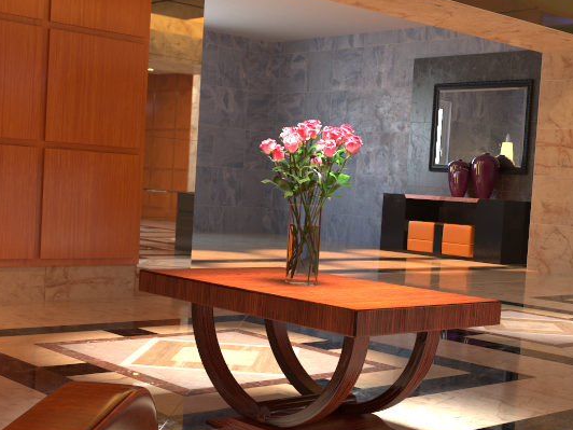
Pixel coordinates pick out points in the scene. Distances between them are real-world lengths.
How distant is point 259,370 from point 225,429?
3.73 feet

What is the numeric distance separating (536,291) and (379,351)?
4459 mm

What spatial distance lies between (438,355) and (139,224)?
8.93 ft

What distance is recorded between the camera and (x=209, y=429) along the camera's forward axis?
341cm

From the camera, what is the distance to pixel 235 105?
17053 mm

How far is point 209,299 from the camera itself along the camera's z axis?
3.34m

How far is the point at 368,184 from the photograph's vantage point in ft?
51.3

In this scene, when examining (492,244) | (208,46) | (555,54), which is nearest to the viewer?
(555,54)

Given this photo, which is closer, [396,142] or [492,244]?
[492,244]

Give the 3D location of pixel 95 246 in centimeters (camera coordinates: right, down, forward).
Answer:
(-136, 22, 680)

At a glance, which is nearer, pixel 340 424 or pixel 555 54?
pixel 340 424

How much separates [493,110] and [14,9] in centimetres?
885

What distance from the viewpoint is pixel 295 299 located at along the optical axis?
3006 mm

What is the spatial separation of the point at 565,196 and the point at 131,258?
6.54m

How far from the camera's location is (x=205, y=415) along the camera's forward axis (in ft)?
11.8

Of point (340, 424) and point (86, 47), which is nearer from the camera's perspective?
point (340, 424)

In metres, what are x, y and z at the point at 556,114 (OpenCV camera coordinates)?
(3.34, -1.24, 11.81)

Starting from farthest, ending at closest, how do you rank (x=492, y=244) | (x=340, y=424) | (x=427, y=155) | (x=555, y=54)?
(x=427, y=155) → (x=492, y=244) → (x=555, y=54) → (x=340, y=424)

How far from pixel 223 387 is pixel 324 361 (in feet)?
4.71

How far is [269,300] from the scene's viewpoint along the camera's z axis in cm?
310

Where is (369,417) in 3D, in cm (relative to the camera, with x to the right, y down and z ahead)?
(31, 76, 354)

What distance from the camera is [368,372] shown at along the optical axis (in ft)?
15.3

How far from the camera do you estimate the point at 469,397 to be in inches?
165
